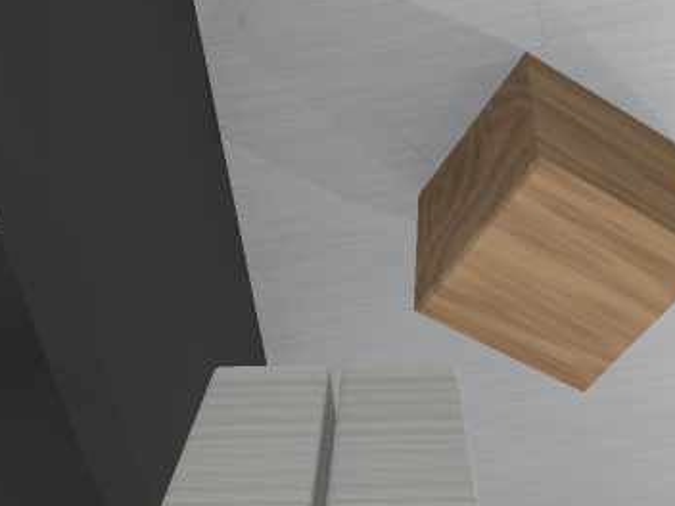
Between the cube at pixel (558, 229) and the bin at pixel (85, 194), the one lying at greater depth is the cube.
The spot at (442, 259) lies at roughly 17.6 cm from the camera.
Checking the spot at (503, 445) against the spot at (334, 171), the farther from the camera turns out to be the spot at (503, 445).
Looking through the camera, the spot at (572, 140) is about 16.8 cm away.
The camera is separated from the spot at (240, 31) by 18.9 cm.
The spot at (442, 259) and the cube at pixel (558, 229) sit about 2.2 cm from each other.
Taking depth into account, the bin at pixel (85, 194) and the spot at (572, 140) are 7.8 cm apart.
